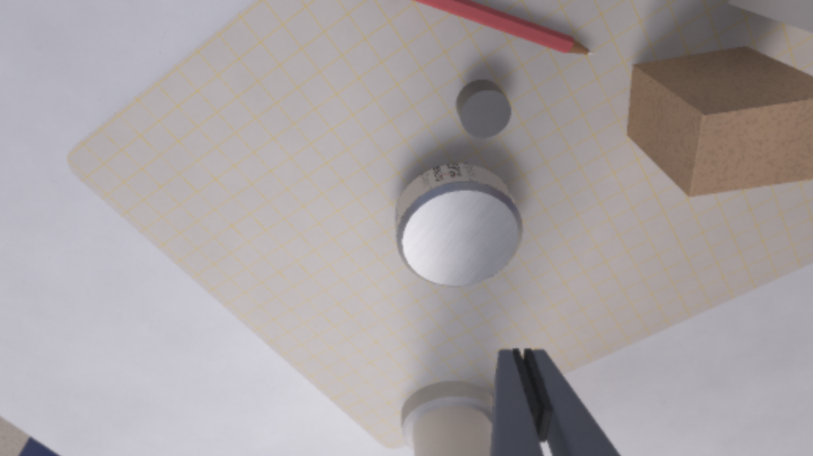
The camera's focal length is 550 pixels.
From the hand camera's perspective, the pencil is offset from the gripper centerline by 1.4 inches up.
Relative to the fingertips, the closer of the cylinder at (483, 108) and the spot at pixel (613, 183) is the cylinder at (483, 108).
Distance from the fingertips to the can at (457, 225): 9.6 inches.
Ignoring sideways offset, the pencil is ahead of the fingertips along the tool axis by 9.6 inches.
